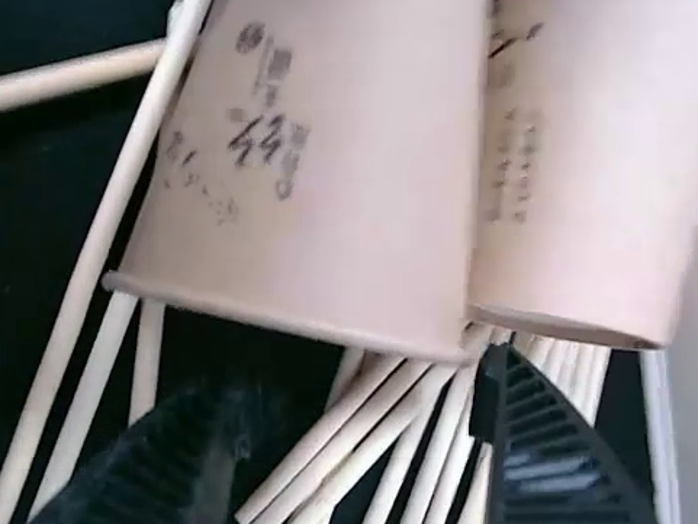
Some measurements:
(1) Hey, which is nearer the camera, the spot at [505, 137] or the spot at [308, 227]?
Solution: The nearer one is the spot at [308, 227].
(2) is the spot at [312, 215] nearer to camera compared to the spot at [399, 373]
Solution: Yes
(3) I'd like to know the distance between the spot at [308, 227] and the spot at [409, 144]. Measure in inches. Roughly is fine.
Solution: My estimate is 1 inch.
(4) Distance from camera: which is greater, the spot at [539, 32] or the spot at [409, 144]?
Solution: My answer is the spot at [539, 32].
